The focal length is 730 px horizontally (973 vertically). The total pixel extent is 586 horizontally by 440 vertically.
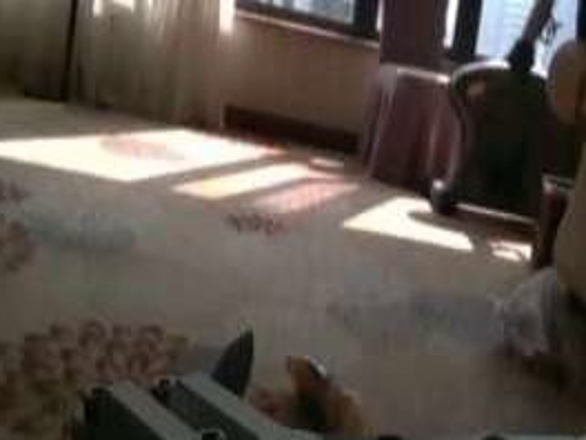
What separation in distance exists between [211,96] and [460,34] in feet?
4.667

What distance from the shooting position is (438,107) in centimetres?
345.2

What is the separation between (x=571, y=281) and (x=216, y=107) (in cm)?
218.3

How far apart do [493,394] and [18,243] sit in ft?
3.934

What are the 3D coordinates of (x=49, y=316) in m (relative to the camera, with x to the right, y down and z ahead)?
(-0.498, 0.145, 1.608)

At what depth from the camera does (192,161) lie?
3.054 metres

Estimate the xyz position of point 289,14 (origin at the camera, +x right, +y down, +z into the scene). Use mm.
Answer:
(-14, -854, 3976)

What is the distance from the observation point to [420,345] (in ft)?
5.941

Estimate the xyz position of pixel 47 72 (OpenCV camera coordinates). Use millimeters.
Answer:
(-1234, -574, 3830)

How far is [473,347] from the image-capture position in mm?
1850

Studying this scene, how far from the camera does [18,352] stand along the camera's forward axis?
146.3cm

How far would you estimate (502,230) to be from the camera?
9.873ft

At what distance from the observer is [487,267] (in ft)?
8.155

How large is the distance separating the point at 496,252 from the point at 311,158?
1.179 m

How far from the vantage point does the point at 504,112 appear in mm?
3170

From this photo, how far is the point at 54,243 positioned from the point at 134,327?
0.455m

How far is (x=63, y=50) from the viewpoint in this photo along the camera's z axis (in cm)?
381.0
